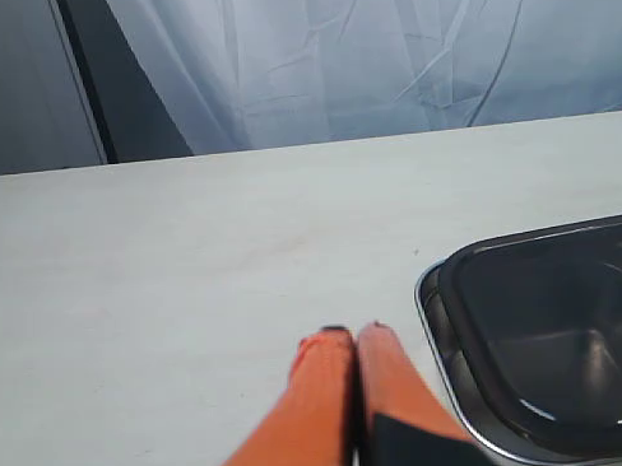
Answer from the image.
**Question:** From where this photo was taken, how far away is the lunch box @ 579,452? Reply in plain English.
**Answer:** The scene depth at the lunch box @ 579,452 is 24 cm.

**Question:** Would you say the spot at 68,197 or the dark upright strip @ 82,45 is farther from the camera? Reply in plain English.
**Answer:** Of the spot at 68,197 and the dark upright strip @ 82,45, the camera is farther from the dark upright strip @ 82,45.

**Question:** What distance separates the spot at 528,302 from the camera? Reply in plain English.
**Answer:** Seen from the camera, the spot at 528,302 lies at a depth of 32 cm.

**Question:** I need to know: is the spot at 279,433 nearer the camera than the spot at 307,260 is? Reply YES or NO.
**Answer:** YES

